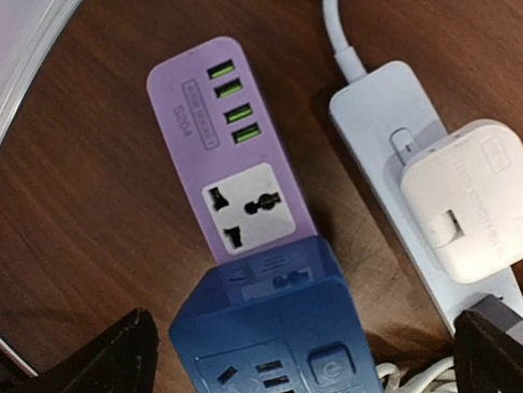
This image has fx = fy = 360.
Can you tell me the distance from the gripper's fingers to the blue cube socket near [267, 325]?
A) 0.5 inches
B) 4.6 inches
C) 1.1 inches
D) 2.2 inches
A

